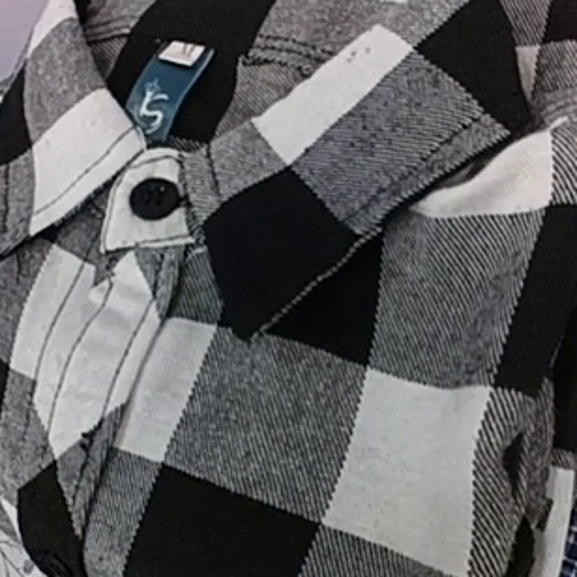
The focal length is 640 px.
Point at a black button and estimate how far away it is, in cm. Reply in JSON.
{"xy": [158, 197], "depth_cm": 15.4}
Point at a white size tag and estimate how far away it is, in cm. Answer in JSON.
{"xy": [178, 53], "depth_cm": 16.5}
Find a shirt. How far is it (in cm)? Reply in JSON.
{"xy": [233, 362], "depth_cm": 14.3}
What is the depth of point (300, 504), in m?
0.130
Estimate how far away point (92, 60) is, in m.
0.158
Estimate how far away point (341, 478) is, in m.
0.130
